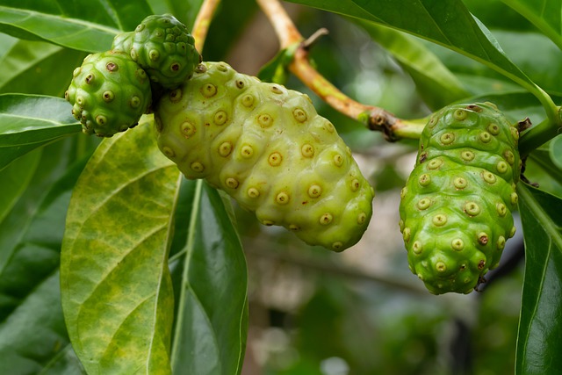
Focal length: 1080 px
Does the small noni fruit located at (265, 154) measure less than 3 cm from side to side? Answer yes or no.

no

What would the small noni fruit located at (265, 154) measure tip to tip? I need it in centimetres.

Best guess, 8.5 cm.

